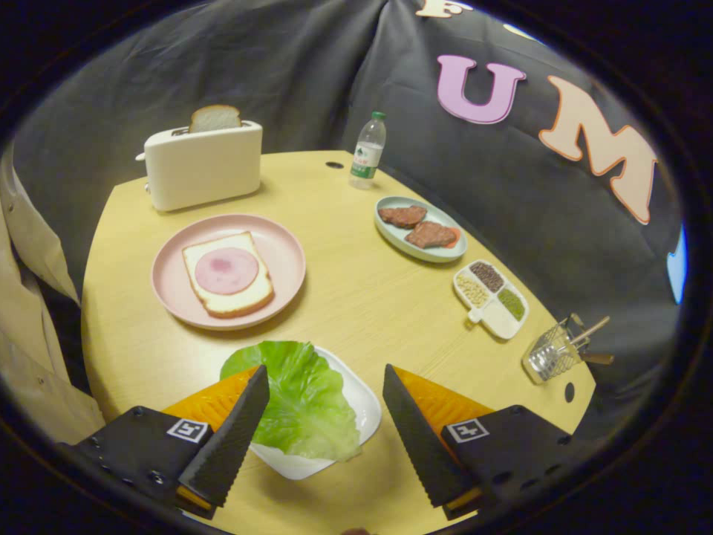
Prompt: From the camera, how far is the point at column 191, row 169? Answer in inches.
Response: 12.2 inches

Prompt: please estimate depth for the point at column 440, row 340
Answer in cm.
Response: 31.6 centimeters

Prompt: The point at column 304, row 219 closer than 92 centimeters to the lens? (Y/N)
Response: Y

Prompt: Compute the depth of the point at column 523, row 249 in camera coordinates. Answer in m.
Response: 0.512 meters

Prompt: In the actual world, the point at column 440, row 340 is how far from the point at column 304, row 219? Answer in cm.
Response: 33.3 centimeters

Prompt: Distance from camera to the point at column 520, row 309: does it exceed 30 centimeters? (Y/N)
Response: Y

